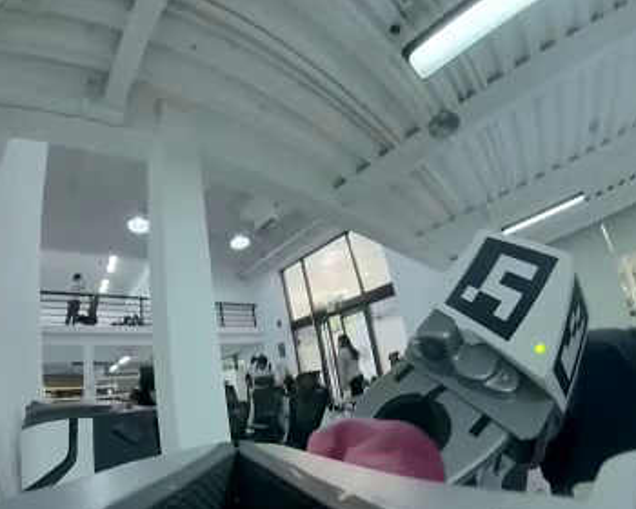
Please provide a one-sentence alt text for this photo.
A low, upward-tilted view shows a gripper device bearing black-and-white markers in a bright, white-beamed interior with a mezzanine and tall windows.
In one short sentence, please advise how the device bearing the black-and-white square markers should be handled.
Hold it by its body and avoid covering or scratching the printed markers, so that they remain readable to a camera.
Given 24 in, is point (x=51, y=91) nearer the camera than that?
No.
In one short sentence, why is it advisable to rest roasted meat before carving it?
Resting allows the meat to retain more of its juices when it is carved.
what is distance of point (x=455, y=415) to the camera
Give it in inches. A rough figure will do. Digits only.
6
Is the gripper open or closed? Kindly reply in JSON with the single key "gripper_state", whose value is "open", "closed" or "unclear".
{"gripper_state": "unclear"}
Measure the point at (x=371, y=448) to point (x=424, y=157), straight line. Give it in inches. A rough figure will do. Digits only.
92
